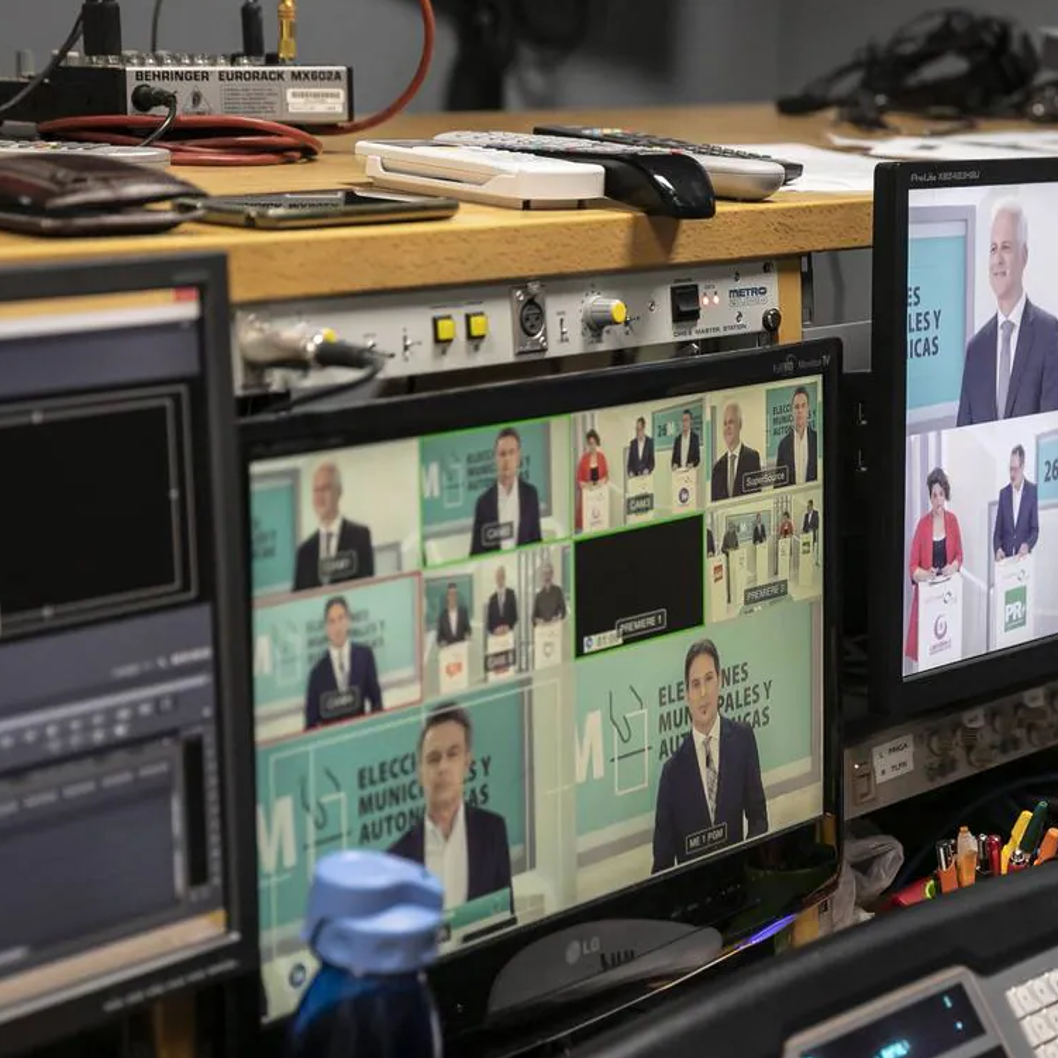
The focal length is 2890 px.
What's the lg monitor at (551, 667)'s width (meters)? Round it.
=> Close to 0.43 m.
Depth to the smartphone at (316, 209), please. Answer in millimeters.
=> I'd say 1473 mm.
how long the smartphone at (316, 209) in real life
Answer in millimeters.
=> It's about 144 mm long.
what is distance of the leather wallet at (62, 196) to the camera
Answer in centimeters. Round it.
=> The leather wallet at (62, 196) sits about 139 cm away.
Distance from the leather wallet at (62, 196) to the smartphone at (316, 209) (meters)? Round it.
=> I get 0.14 m.
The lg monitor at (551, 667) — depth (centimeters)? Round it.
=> 153 cm from the camera.
